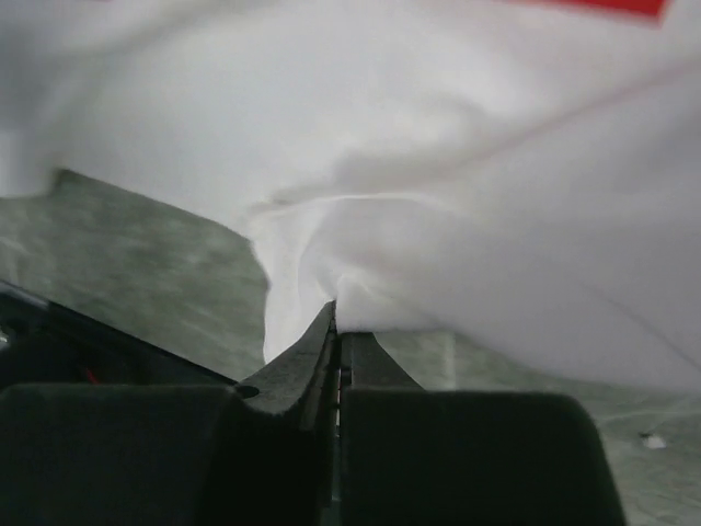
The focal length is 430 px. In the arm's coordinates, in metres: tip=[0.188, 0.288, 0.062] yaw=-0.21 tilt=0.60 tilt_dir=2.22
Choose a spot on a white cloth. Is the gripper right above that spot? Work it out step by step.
White cloth: at (438, 164)
Going straight down, the gripper lands at: (403, 252)
Gap right in the image ~ 0.011 m
Gap up in the image ~ 0.039 m
Image right, in the arm's axes = (cos(yaw), sin(yaw)) = (cos(-0.21), sin(-0.21)) = (0.978, -0.208)
Image up, in the arm's axes = (-sin(yaw), cos(yaw)) = (0.208, 0.978)
Move = gap right * image right + gap up * image up = 0.011 * (0.978, -0.208) + 0.039 * (0.208, 0.978) = (0.019, 0.036) m
Goal = tip + move = (0.188, 0.288) + (0.019, 0.036) = (0.207, 0.324) m
Length of the move = sqrt(0.019**2 + 0.036**2) = 0.041 m
Lined up (within 0.02 m)? 0.041 >= 0.02, so no
